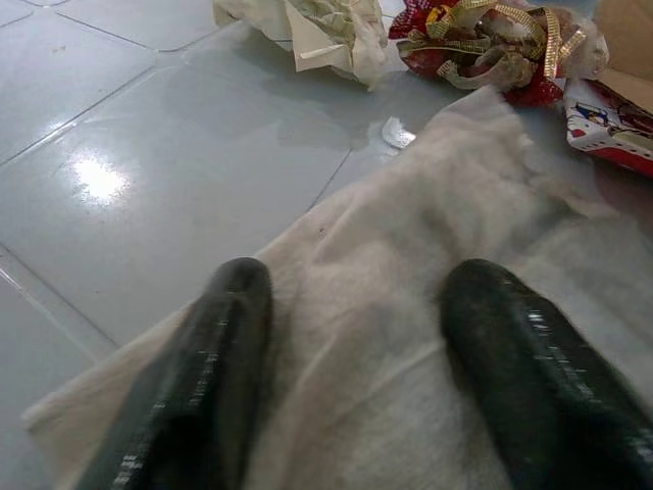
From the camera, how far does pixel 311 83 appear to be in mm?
178

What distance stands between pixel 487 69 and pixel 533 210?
7.7cm

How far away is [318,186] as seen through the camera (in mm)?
136

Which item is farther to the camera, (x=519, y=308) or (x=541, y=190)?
(x=541, y=190)

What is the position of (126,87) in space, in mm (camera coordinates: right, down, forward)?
(-87, -68, 177)

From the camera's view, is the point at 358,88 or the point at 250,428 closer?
the point at 250,428

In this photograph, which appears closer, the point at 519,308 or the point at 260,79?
the point at 519,308

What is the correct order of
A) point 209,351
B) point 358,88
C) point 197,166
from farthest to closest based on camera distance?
point 358,88 > point 197,166 > point 209,351

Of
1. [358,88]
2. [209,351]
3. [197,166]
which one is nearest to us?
[209,351]

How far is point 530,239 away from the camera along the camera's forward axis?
113 millimetres

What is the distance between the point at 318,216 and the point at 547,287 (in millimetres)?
62

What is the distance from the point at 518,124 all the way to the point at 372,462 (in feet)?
0.408

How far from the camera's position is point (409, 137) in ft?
0.513

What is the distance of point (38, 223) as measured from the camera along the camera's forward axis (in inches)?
4.95

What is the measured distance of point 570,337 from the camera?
0.224 feet

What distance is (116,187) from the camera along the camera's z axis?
135 mm

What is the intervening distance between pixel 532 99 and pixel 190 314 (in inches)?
5.97

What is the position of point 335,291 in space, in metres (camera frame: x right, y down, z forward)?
(0.002, 0.010, 0.094)

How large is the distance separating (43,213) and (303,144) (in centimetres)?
8.7

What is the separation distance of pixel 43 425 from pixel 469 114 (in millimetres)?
152

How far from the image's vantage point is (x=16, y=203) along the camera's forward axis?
132mm

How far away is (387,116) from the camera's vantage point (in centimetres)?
16.4

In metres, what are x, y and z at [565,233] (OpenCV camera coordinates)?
(0.066, -0.003, 0.114)
